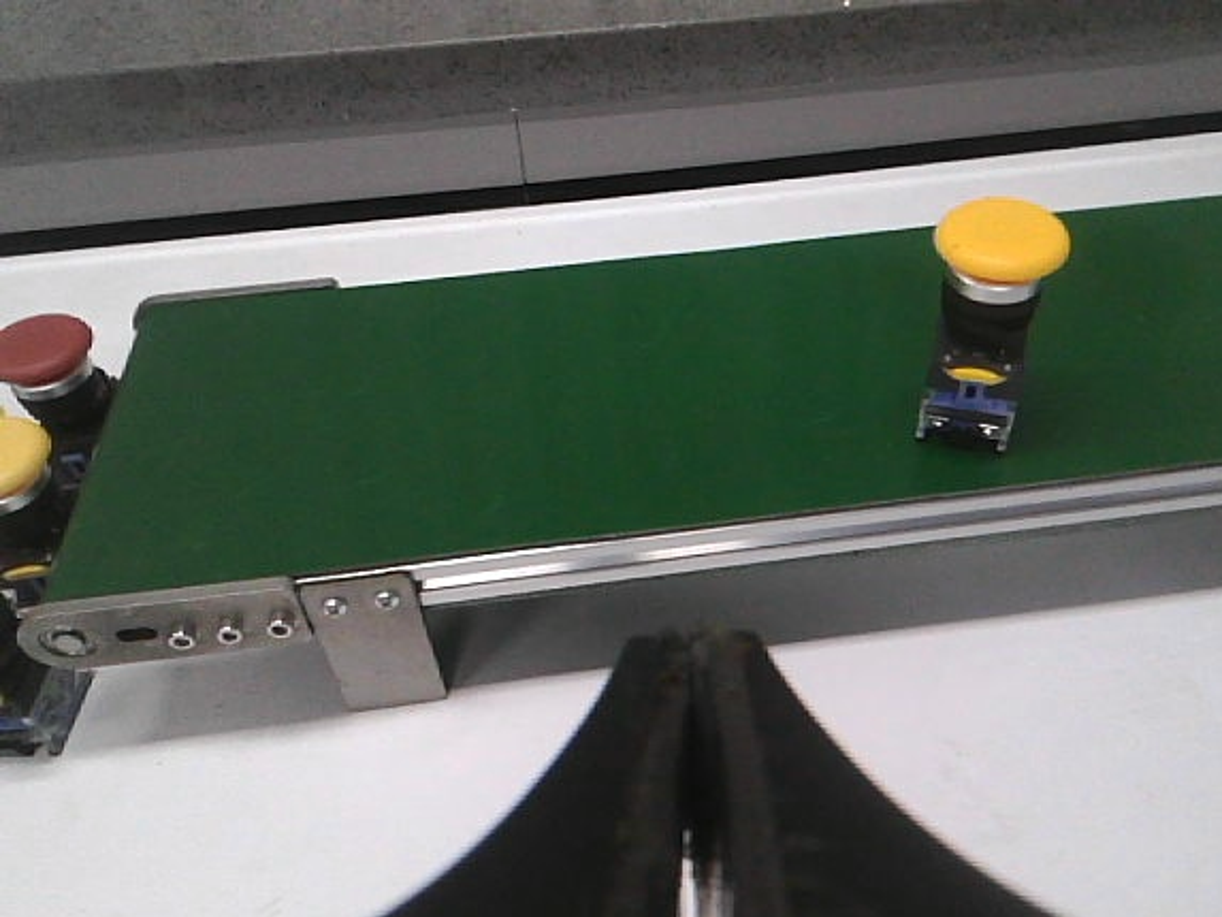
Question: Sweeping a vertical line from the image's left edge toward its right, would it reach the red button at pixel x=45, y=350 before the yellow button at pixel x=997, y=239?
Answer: yes

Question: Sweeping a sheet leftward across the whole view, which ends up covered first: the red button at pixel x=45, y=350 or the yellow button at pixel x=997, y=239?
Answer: the yellow button

